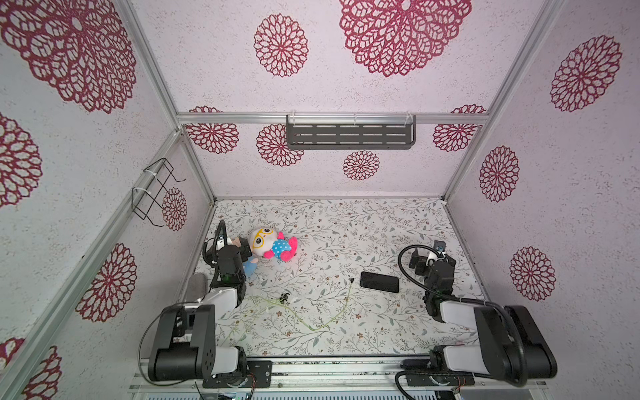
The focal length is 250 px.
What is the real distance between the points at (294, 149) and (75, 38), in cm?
69.1
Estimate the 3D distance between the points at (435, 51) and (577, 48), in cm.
34.9
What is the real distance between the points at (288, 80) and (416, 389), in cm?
106.4
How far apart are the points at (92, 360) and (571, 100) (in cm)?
141.2
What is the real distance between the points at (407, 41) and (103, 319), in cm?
118.0
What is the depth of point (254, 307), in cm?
88.8
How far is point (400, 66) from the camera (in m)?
0.827
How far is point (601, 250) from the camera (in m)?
0.600
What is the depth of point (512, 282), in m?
0.872
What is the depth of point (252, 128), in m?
0.998
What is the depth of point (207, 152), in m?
1.069
